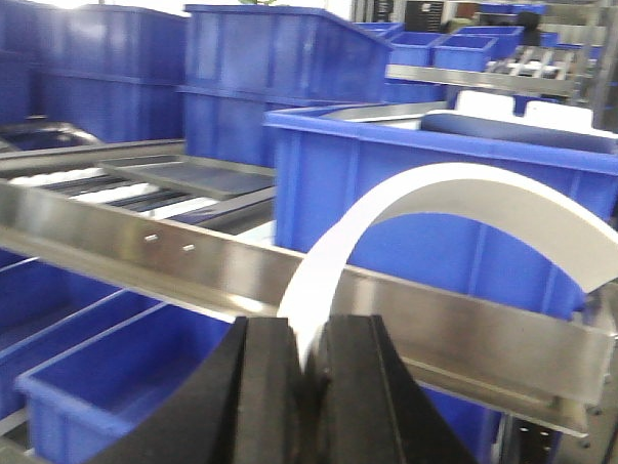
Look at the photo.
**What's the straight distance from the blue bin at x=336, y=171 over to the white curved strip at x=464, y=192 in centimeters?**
~36.8 cm

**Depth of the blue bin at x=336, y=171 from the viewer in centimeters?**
~54.8 cm

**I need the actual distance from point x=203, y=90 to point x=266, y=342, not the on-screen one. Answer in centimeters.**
~99.8 cm

